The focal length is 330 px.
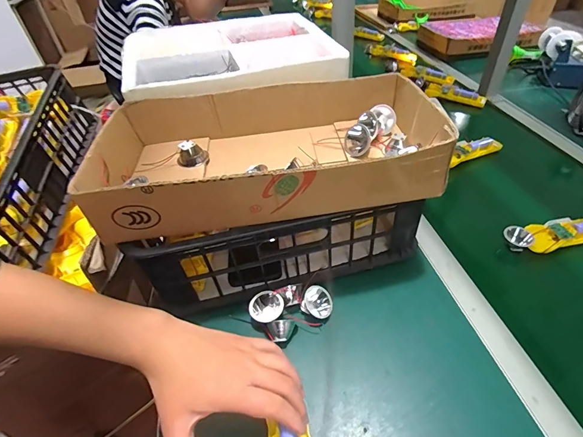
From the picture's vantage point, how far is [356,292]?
0.481 meters

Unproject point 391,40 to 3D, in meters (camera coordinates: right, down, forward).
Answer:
(0.401, -0.710, 1.299)

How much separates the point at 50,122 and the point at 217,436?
2.129ft

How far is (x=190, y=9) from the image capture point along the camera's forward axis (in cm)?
133.6

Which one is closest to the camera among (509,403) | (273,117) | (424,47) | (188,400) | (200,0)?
(188,400)

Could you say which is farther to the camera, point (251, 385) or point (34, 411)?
point (34, 411)

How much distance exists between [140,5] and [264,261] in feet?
3.582

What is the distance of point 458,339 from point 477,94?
72.7cm

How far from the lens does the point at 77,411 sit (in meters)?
0.628

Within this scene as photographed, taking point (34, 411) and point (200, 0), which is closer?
point (34, 411)

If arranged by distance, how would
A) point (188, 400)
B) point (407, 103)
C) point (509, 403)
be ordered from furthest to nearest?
1. point (407, 103)
2. point (509, 403)
3. point (188, 400)

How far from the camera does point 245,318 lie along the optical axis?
1.532 feet

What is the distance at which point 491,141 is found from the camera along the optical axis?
70.7 cm

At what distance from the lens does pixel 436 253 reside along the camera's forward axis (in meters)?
0.516

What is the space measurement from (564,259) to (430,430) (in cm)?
75.4

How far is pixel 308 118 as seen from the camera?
547 mm

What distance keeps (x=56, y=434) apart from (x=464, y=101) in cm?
114.5

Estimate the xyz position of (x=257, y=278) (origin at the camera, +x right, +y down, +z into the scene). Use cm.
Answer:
(-4.8, 8.9, 49.9)

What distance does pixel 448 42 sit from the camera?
1.060 m

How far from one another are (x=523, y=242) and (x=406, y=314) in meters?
0.237

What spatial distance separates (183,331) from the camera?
0.319 m

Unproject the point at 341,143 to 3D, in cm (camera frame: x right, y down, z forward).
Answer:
(7.6, -11.2, 49.8)

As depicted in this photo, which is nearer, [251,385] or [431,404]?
[251,385]
